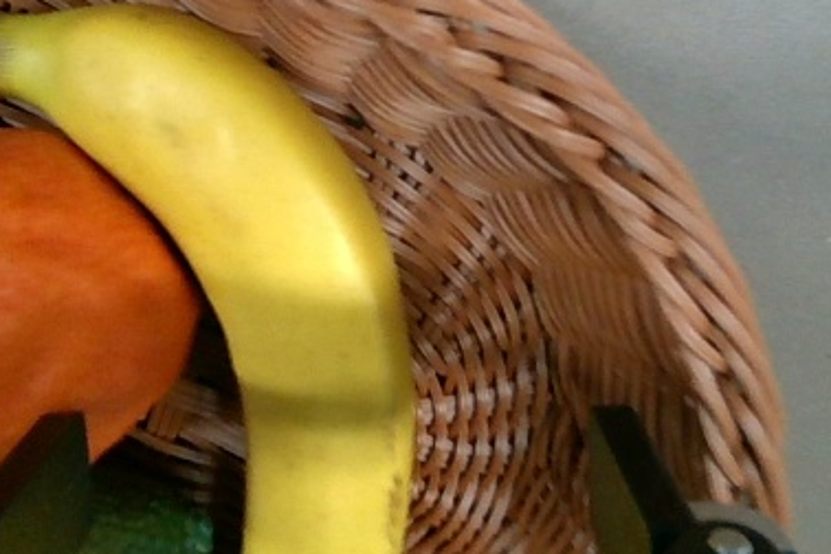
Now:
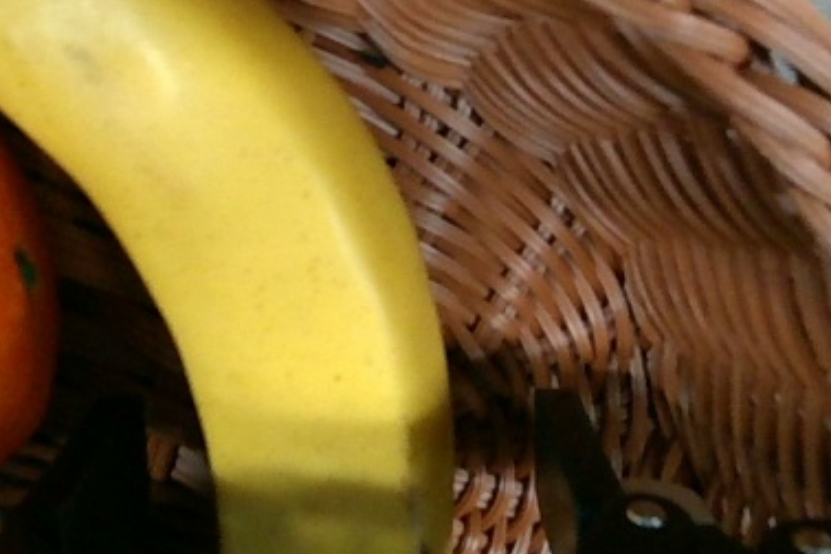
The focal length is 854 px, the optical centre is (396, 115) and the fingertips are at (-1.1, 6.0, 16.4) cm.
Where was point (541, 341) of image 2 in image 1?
[471, 334]
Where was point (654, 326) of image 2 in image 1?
[553, 324]
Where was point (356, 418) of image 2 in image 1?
[354, 381]
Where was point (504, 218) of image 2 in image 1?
[446, 241]
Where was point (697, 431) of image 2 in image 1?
[581, 398]
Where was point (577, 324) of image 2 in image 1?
[497, 321]
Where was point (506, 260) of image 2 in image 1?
[446, 272]
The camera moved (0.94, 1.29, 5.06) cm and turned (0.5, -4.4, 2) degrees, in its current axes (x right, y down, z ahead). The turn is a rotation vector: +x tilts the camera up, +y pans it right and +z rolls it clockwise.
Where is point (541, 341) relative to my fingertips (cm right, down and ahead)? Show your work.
In image 1: (471, 334)
Lens distortion: small
With the camera's turn undone = (471, 334) rotated by (-0.5, 4.4, -2) degrees = (546, 340)
Parallax in x = 546 - 541 = 5 px, too small to triangulate
Depth ≈ 15.7 cm
Right of the camera = (x - centre x) · depth / focal length = (541 - 396) · 15.7 / 854 = 2.7 cm
Down from the camera = (y - centre y) · depth / focal length = (341 - 115) · 15.7 / 854 = 4.2 cm
Offset = (right, down, depth) - fingertips = (2.7, 4.2, 15.7) - (-1.1, 6.0, 16.4) = (3.8, -1.8, -0.7) cm
Would the fingertips close on that exact spot? no
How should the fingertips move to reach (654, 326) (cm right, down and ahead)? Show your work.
In image 1: (553, 324)
Lens distortion: small
With the camera's turn undone = (553, 324) rotated by (-0.5, 4.4, -2) degrees = (630, 329)
Parallax in x = 630 - 654 = -24 px
Pixels from centre = 630 - 396 = 234 px
Depth = (focal length · move right - pixels from centre · move ahead) / parallax = (854 · 0.94 - 234 · 5.06) / (-24) = (802.76 - 1184.04) / (-24) = -381.28 / (-24) = 15.9 cm
Right of the camera = (x - centre x) · depth / focal length = (654 - 396) · 15.9 / 854 = 4.8 cm
Down from the camera = (y - centre y) · depth / focal length = (326 - 115) · 15.9 / 854 = 3.9 cm
Offset = (right, down, depth) - fingertips = (4.8, 3.9, 15.9) - (-1.1, 6.0, 16.4) = (5.9, -2.1, -0.5) cm
Would the fingertips close on that exact spot? no
